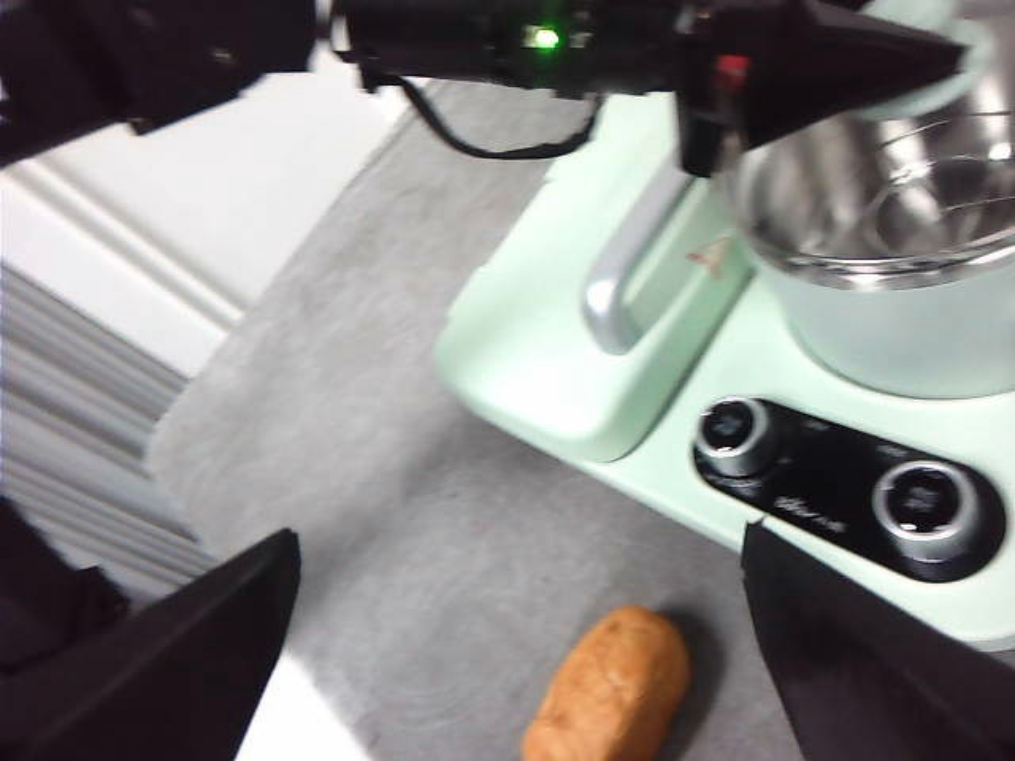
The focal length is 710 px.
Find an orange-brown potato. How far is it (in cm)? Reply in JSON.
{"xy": [611, 711], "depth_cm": 31.5}
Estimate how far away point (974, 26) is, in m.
0.240
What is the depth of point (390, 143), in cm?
89.1
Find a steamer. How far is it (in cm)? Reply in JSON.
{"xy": [888, 238], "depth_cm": 31.2}
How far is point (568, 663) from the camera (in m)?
0.344
